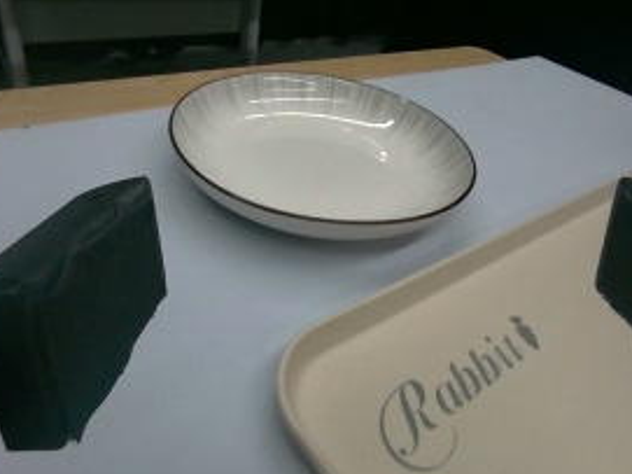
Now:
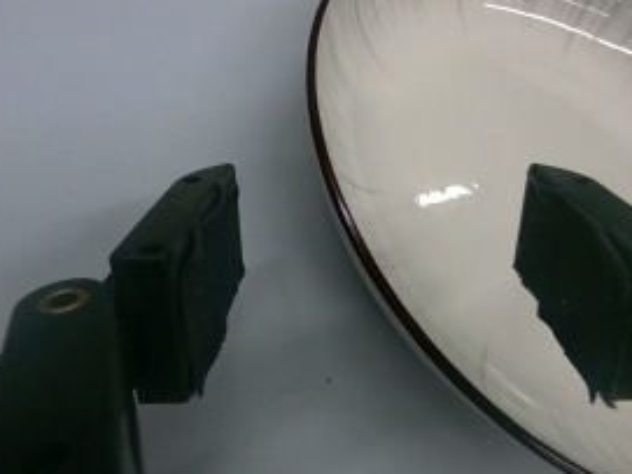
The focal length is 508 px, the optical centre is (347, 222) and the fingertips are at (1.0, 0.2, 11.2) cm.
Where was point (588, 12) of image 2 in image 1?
[333, 102]
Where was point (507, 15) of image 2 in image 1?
[290, 114]
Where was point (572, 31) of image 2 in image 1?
[326, 116]
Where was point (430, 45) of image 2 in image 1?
[247, 135]
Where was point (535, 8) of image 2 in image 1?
[305, 108]
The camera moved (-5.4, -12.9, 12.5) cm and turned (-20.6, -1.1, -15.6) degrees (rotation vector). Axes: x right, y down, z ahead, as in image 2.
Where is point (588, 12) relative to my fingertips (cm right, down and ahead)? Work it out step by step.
Same point in image 1: (333, 102)
Lens distortion: small
With the camera's turn undone = (333, 102) rotated by (20.6, 1.1, 15.6) degrees = (407, -114)
Parallax in x = 407 - 588 = -181 px
Pixels from centre = 407 - 347 = 60 px
Depth = (focal length · move right - pixels from centre · move ahead) / parallax = (508 · (-5.4) - 60 · 12.5) / (-181) = (-2743.2 - 750) / (-181) = -3493.2 / (-181) = 19.3 cm
Right of the camera = (x - centre x) · depth / focal length = (588 - 347) · 19.3 / 508 = 9.2 cm
Down from the camera = (y - centre y) · depth / focal length = (12 - 222) · 19.3 / 508 = -8.0 cm
Offset = (right, down, depth) - fingertips = (9.2, -8.0, 19.3) - (1.0, 0.2, 11.2) = (8.2, -8.2, 8.1) cm
Is that point where the fingertips would close? no
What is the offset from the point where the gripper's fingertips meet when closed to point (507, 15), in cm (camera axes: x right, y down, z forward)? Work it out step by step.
Same point in image 1: (290, 114)
Lens distortion: small
With the camera's turn undone = (290, 114) rotated by (20.6, 1.1, 15.6) degrees = (355, -113)
Parallax in x = 355 - 507 = -152 px
Pixels from centre = 355 - 347 = 8 px
Depth = (focal length · move right - pixels from centre · move ahead) / parallax = (508 · (-5.4) - 8 · 12.5) / (-152) = (-2743.2 - 100) / (-152) = -2843.2 / (-152) = 18.7 cm
Right of the camera = (x - centre x) · depth / focal length = (507 - 347) · 18.7 / 508 = 5.9 cm
Down from the camera = (y - centre y) · depth / focal length = (15 - 222) · 18.7 / 508 = -7.6 cm
Offset = (right, down, depth) - fingertips = (5.9, -7.6, 18.7) - (1.0, 0.2, 11.2) = (4.9, -7.8, 7.5) cm
Is that point where the fingertips would close? no
